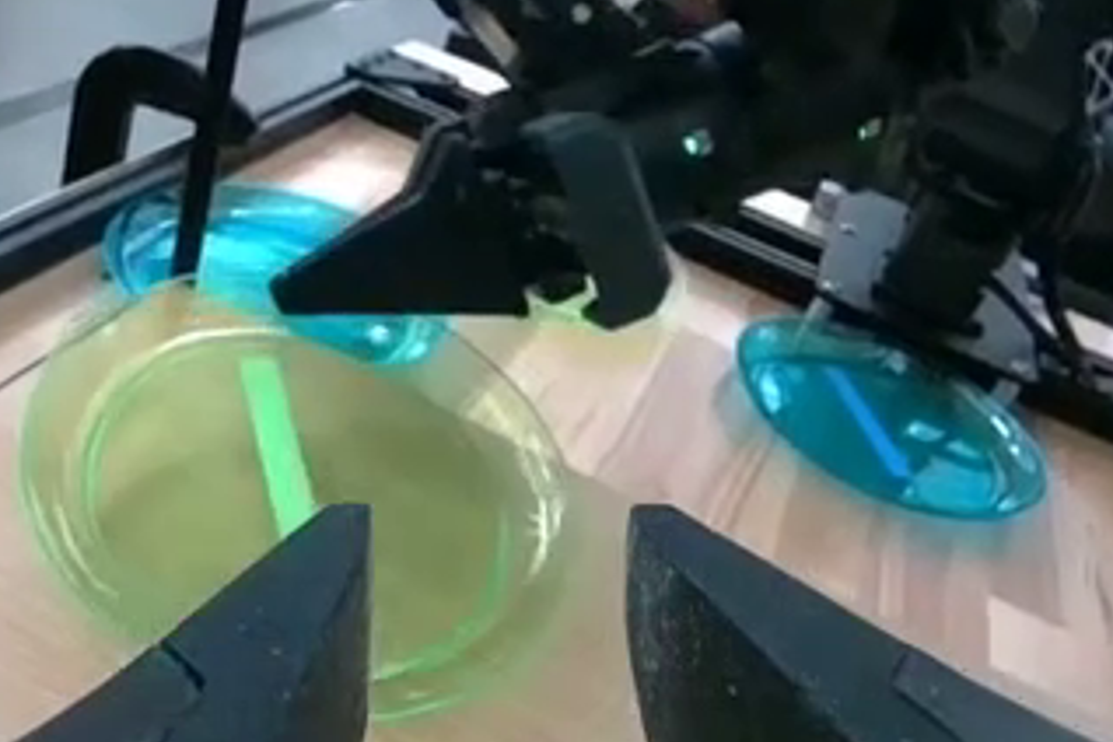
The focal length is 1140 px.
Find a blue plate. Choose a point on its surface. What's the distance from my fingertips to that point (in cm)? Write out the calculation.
Where the fingertips would meet: pixel (515, 558), depth: about 11.0 cm
Blue plate: pixel (897, 425), depth: about 55.6 cm
Ahead = object depth - fingertip depth = 55.6 - 11.0 = 44.6 cm
Right of the fingertips: about 22.9 cm
Down from the fingertips: about 1.3 cm
Straight-line distance = sqrt(ahead^2 + right^2 + down^2) = sqrt(44.6^2 + 22.9^2 + 1.3^2) = 50.2 cm
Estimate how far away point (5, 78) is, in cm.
264.3
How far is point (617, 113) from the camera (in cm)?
35.1
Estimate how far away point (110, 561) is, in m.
0.30
